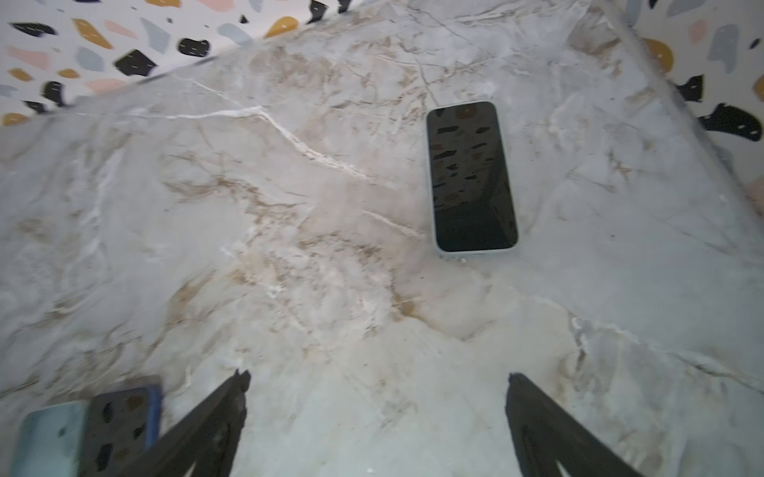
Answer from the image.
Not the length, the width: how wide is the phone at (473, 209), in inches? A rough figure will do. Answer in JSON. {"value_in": 3}
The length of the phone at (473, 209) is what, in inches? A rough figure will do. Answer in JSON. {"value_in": 6}
